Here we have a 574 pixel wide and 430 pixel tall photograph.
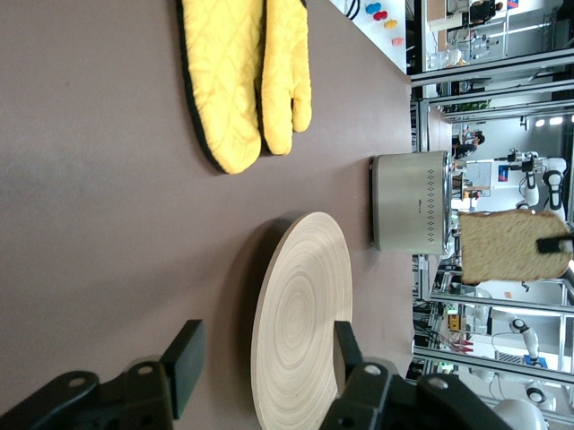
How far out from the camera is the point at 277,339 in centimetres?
42.9

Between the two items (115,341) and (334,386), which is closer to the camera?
(115,341)

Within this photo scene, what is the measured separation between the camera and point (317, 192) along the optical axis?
574 mm

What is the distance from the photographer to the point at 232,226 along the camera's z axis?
14.60 inches

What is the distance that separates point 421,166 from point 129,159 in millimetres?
686

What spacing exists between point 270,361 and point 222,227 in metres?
0.171

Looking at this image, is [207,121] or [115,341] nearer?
[115,341]

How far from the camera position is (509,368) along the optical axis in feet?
4.831

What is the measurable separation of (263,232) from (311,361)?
22.1cm

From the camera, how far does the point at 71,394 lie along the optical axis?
0.099 m

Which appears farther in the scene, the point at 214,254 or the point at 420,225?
the point at 420,225

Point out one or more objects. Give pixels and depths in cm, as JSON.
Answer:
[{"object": "plate", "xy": [301, 326], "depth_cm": 49.2}]

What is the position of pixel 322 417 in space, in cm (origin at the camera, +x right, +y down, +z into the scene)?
(4.9, 29.8, 51.7)

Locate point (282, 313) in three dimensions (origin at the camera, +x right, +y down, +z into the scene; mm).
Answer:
(-10, 120, 439)

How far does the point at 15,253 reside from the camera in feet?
0.633

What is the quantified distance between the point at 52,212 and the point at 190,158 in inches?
5.05

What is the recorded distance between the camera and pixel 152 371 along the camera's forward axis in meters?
0.113

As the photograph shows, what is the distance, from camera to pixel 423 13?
1.902 m
